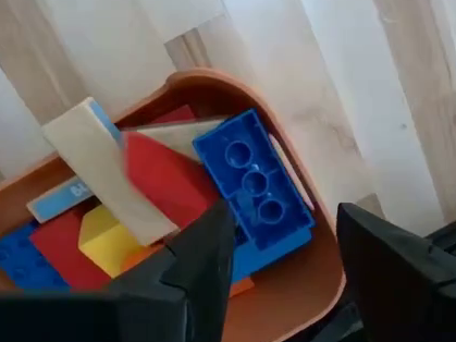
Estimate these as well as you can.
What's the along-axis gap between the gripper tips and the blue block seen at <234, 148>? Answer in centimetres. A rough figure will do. approximately 6cm
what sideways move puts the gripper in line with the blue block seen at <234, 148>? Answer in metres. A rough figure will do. 0.02m to the left
